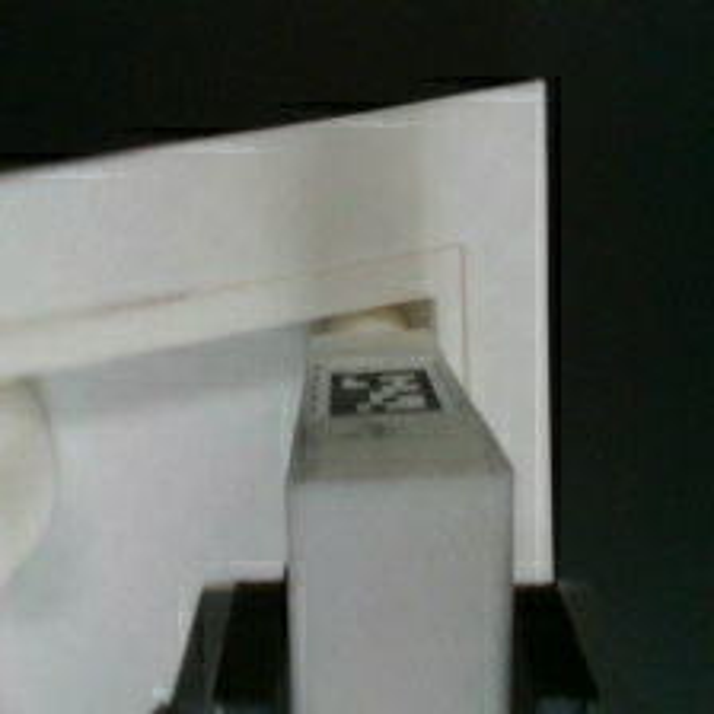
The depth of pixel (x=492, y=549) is 2.6 inches.
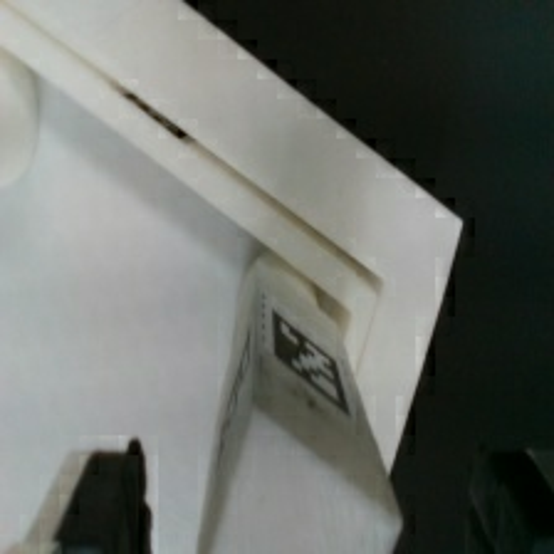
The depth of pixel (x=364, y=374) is 5.3 inches.
